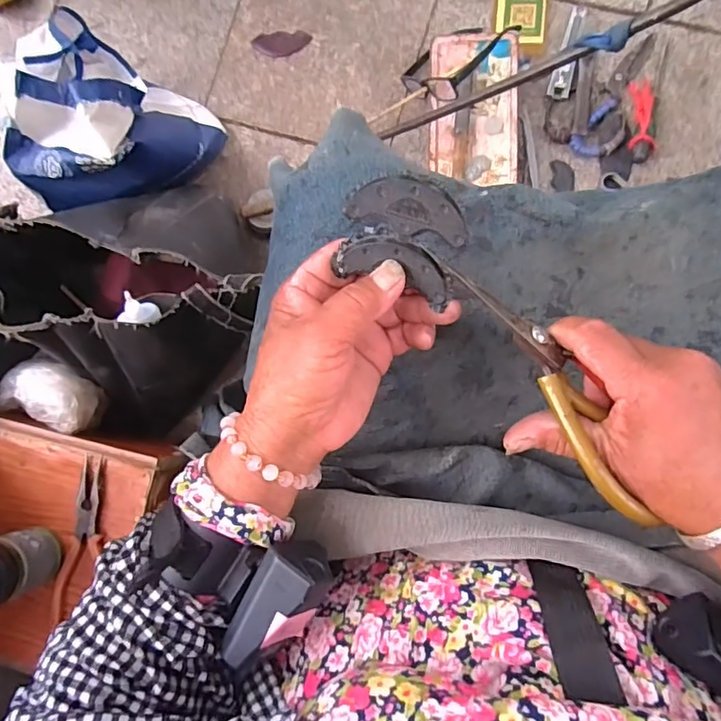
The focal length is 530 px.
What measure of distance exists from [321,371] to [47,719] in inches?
8.11

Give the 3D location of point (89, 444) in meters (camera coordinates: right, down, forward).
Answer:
(-0.295, 0.092, 0.584)

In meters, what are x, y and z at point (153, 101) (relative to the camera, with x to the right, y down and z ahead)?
(-0.265, -0.332, 0.687)

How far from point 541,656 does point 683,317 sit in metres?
0.208

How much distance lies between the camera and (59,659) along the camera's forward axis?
264 millimetres

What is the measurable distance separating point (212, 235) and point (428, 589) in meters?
0.485

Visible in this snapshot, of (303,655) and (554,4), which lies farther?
(554,4)

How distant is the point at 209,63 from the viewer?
780 millimetres

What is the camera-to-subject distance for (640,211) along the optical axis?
0.317m

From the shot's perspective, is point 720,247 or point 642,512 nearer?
point 642,512

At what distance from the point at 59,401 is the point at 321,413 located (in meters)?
0.459

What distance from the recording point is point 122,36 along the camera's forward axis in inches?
31.18

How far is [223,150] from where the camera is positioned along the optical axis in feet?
2.524

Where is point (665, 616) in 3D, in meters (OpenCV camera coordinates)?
(0.155, 0.130, 0.272)

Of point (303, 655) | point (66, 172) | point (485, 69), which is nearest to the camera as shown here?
point (303, 655)

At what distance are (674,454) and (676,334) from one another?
0.108m

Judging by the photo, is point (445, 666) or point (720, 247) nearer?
point (445, 666)

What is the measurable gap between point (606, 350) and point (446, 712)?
6.77 inches

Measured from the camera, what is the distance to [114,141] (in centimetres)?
57.5

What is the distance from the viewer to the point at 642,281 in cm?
32.2

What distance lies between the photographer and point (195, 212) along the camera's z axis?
669 mm

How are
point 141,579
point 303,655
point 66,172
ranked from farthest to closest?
1. point 66,172
2. point 303,655
3. point 141,579

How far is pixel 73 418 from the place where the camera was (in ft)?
1.977
